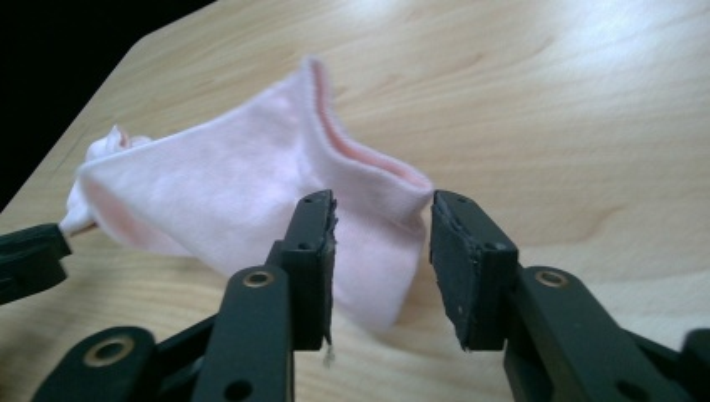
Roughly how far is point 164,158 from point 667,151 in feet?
0.659

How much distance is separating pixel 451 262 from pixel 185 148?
137mm

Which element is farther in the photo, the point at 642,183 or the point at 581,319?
the point at 642,183

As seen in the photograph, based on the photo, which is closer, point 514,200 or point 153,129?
point 514,200

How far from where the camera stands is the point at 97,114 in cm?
46.4

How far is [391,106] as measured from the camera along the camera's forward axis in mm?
204

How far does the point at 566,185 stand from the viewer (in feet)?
0.439

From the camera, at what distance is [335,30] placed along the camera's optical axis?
0.924ft

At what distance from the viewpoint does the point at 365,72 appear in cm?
23.3

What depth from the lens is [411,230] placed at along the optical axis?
12.8 centimetres

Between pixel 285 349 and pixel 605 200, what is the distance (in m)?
0.123

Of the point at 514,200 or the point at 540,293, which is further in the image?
the point at 514,200

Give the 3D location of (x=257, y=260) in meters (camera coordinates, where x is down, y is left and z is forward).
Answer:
(0.026, 0.042, 0.159)

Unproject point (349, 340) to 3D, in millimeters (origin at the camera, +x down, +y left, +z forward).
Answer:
(54, 2, 142)

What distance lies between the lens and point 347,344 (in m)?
0.141

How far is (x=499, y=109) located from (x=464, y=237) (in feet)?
0.362

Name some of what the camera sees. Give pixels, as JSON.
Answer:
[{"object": "cuff", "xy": [369, 159]}]

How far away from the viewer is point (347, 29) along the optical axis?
27.4 centimetres
